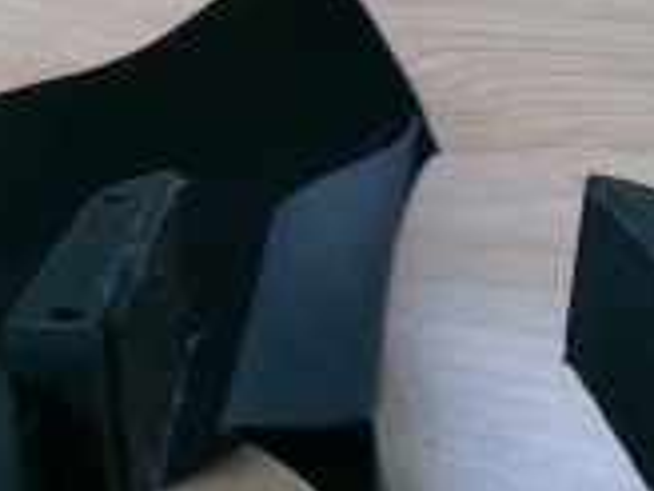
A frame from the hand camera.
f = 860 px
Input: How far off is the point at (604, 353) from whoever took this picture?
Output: That's 0.096 metres.
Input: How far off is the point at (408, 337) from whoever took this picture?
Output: That's 0.185 metres.
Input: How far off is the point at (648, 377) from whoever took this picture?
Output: That's 0.086 metres.
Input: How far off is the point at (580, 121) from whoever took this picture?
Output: That's 0.218 metres.
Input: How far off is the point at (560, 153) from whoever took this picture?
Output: That's 0.212 metres.
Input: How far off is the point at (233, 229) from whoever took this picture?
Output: That's 0.207 metres.
